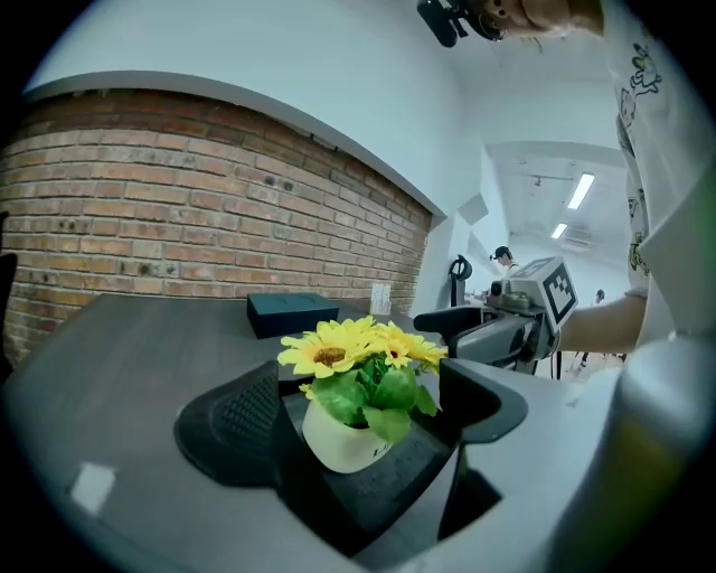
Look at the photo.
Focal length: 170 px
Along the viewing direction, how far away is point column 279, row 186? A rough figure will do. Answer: I'd estimate 528 mm.
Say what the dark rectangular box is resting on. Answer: The dark box is on the grey table.
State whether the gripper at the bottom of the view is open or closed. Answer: The gripper is open, with its jaws apart on either side of the potted flowers.
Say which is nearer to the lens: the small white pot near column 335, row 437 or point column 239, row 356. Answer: Going with the small white pot near column 335, row 437.
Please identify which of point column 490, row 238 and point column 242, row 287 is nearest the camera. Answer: Going with point column 242, row 287.
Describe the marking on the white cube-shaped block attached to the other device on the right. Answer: A black-and-white square marker pattern
